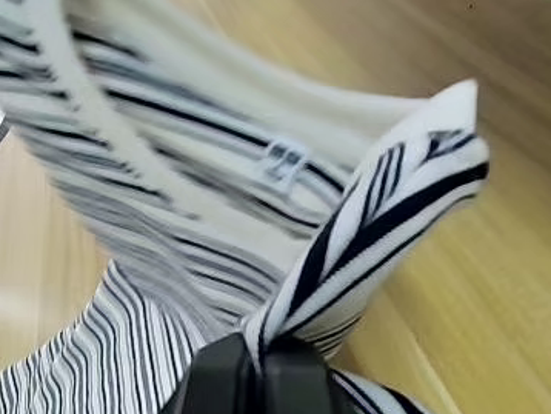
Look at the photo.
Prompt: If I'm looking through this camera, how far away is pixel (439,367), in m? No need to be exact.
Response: Approximately 0.18 meters

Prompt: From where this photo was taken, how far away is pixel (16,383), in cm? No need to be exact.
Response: Approximately 38 centimeters

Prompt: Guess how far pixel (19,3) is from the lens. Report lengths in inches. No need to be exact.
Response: Approximately 6 inches

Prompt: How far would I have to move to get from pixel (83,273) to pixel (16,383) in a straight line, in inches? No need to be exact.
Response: Approximately 4 inches

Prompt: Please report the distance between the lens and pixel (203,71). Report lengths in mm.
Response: Approximately 145 millimeters

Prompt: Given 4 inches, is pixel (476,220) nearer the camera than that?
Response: No

